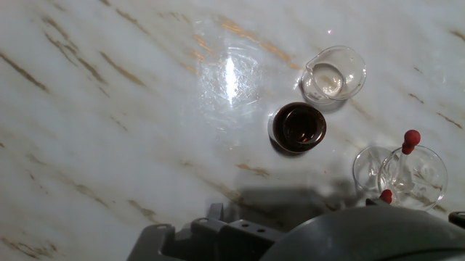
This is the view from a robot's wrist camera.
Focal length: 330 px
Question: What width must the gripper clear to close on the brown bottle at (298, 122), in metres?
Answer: 0.053

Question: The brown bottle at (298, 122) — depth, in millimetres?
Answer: 334

